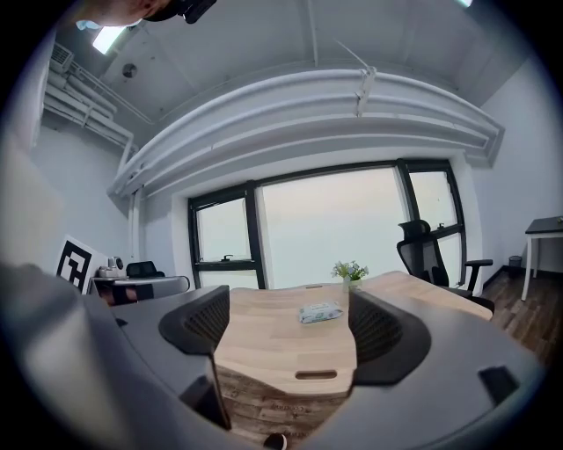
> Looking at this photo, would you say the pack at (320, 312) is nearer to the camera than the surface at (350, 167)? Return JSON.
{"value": true}
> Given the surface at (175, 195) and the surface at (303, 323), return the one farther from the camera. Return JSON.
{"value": "surface at (175, 195)"}
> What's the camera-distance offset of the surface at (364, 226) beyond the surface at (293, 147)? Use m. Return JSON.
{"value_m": 0.17}
